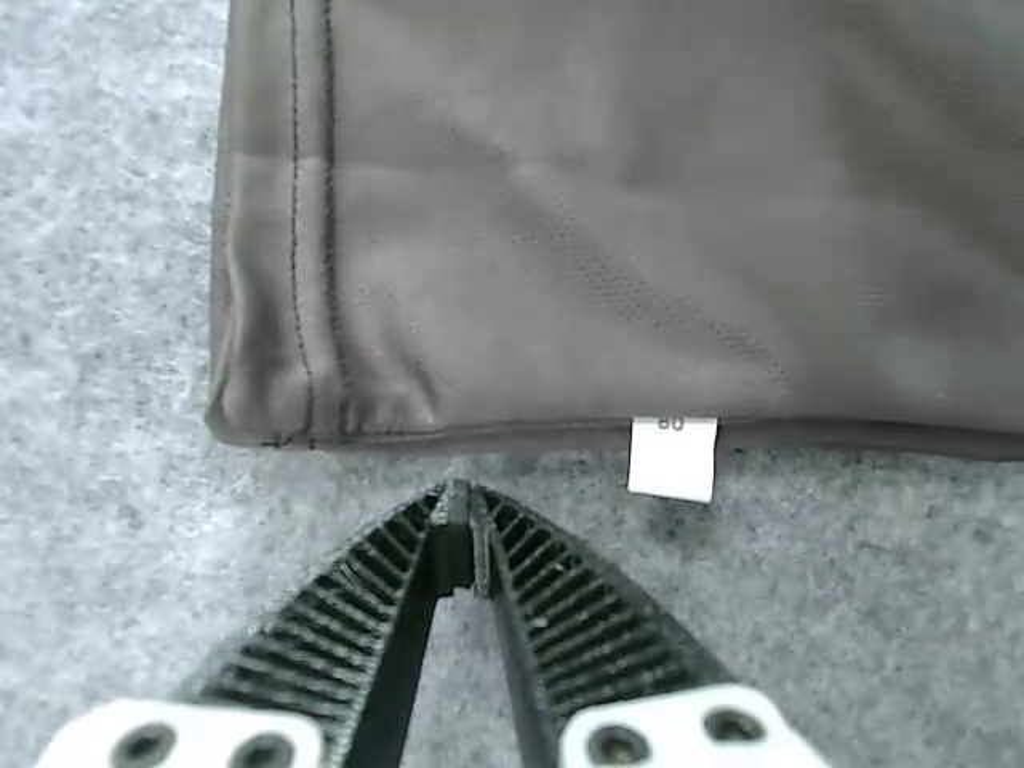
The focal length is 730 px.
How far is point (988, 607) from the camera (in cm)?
13.5
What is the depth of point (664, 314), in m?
0.14
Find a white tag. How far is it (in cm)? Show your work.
Location: (672, 461)
Endpoints: (630, 456), (715, 461)
Apparent size = √((715 − 630)² + (461 − 456)²) = 85 px
True size ≈ 1.4 cm
Depth = focal length × true size / apparent size = 730 × 1.4 / 85 = 12.0 cm
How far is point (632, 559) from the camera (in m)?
0.14
